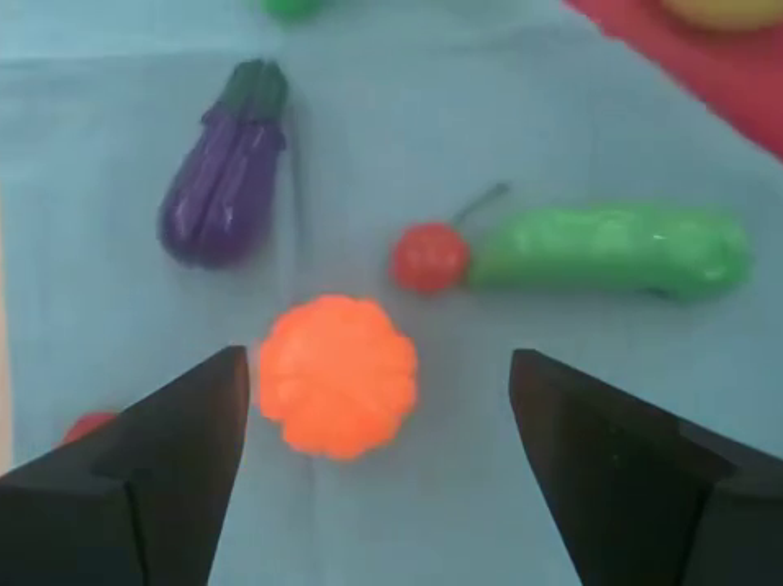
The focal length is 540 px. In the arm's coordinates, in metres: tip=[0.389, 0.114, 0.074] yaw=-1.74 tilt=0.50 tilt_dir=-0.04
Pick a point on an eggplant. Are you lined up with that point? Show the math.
Eggplant: at (221, 164)
Going straight down, the gripper lands at: (388, 376)
Gap right in the image ≈ -0.051 m
Gap up in the image ≈ 0.065 m
Image right, in the arm's axes = (cos(yaw), sin(yaw)) = (cos(-1.74), sin(-1.74)) = (-0.168, -0.986)
Image up, in the arm's axes = (-sin(yaw), cos(yaw)) = (0.986, -0.168)
Move = gap right × image right + gap up × image up = -0.051 × (-0.168, -0.986) + 0.065 × (0.986, -0.168) = (0.073, 0.039) m
New position = tip + move = (0.389, 0.114) + (0.073, 0.039) = (0.462, 0.153) m
Distance to move = √(0.073² + 0.039²) = 0.083 m
Lined up (within 0.02 m)? 0.083 ≥ 0.02, so no
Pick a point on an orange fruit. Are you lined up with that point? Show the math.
Orange fruit: at (338, 374)
Going straight down, the gripper lands at: (388, 376)
Gap right in the image ≈ -0.014 m
Gap up in the image ≈ 0.001 m
Image right, in the arm's axes = (cos(yaw), sin(yaw)) = (cos(-1.74), sin(-1.74)) = (-0.168, -0.986)
Image up, in the arm's axes = (-sin(yaw), cos(yaw)) = (0.986, -0.168)
Move = gap right × image right + gap up × image up = -0.014 × (-0.168, -0.986) + 0.001 × (0.986, -0.168) = (0.003, 0.014) m
New position = tip + move = (0.389, 0.114) + (0.003, 0.014) = (0.392, 0.128) m
Distance to move = √(0.003² + 0.014²) = 0.014 m
Lined up (within 0.02 m)? 0.014 < 0.02, so yes
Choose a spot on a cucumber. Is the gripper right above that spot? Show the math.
Cucumber: at (608, 251)
Going straight down, the gripper lands at: (388, 376)
Gap right in the image ≈ 0.069 m
Gap up in the image ≈ 0.038 m
Image right, in the arm's axes = (cos(yaw), sin(yaw)) = (cos(-1.74), sin(-1.74)) = (-0.168, -0.986)
Image up, in the arm's axes = (-sin(yaw), cos(yaw)) = (0.986, -0.168)
Move = gap right × image right + gap up × image up = 0.069 × (-0.168, -0.986) + 0.038 × (0.986, -0.168) = (0.026, -0.074) m
New position = tip + move = (0.389, 0.114) + (0.026, -0.074) = (0.415, 0.040) m
Distance to move = √(0.026² + (-0.074)²) = 0.078 m
Lined up (within 0.02 m)? 0.078 ≥ 0.02, so no
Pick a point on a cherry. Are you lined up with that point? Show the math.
Cherry: at (429, 256)
Going straight down, the gripper lands at: (388, 376)
Gap right in the image ≈ 0.014 m
Gap up in the image ≈ 0.038 m
Image right, in the arm's axes = (cos(yaw), sin(yaw)) = (cos(-1.74), sin(-1.74)) = (-0.168, -0.986)
Image up, in the arm's axes = (-sin(yaw), cos(yaw)) = (0.986, -0.168)
Move = gap right × image right + gap up × image up = 0.014 × (-0.168, -0.986) + 0.038 × (0.986, -0.168) = (0.035, -0.020) m
New position = tip + move = (0.389, 0.114) + (0.035, -0.020) = (0.424, 0.094) m
Distance to move = √(0.035² + (-0.020)²) = 0.040 m
Lined up (within 0.02 m)? 0.040 ≥ 0.02, so no
